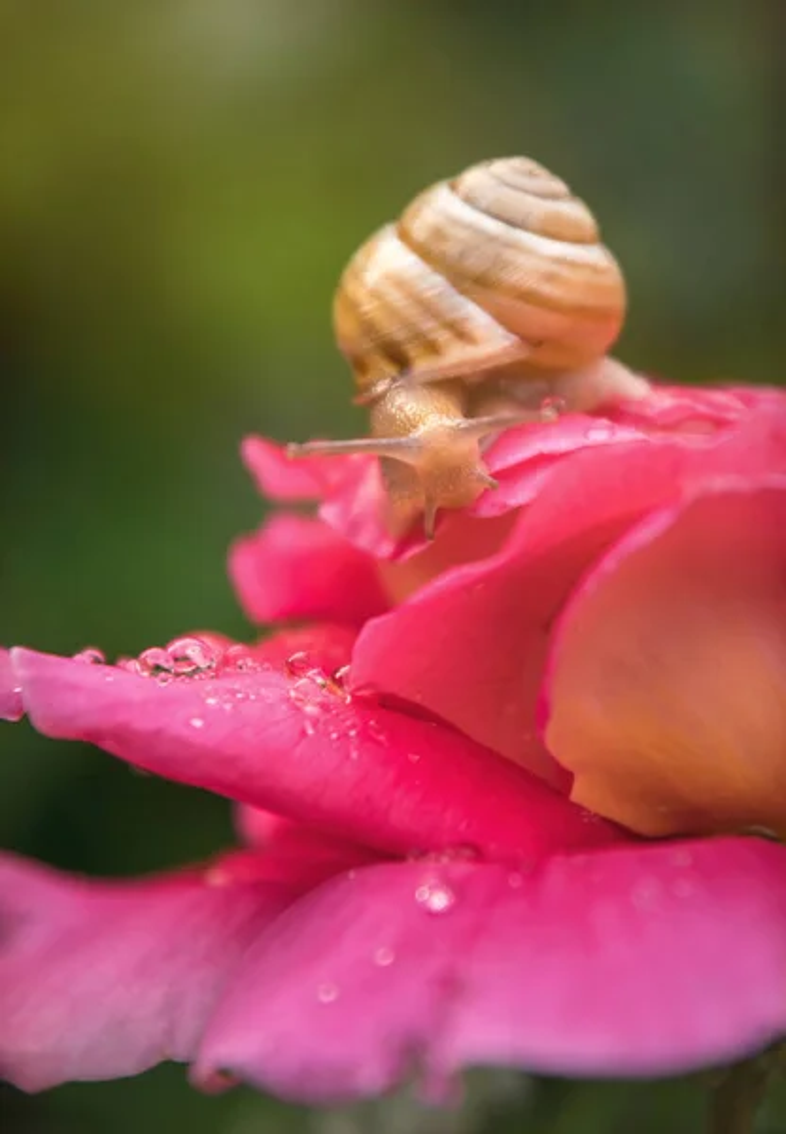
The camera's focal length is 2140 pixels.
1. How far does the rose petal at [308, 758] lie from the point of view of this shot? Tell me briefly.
110 mm from the camera.
